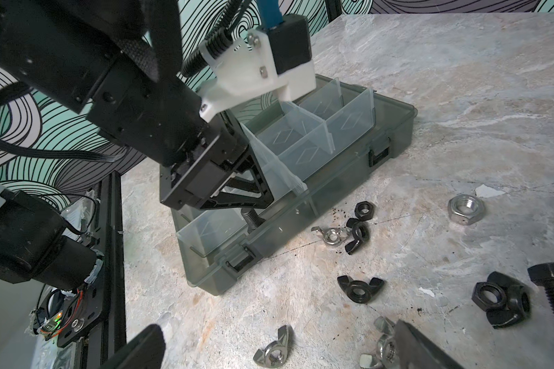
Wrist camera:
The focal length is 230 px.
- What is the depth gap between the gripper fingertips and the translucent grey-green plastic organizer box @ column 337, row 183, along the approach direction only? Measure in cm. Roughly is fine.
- approx. 18 centimeters
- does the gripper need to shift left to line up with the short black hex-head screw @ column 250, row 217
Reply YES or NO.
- YES
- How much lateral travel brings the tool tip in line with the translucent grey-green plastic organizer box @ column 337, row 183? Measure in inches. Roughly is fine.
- 3 inches right
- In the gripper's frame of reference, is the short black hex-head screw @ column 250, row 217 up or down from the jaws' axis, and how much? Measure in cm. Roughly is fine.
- 5 centimeters down
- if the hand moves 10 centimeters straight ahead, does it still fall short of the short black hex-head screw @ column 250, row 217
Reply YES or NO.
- YES
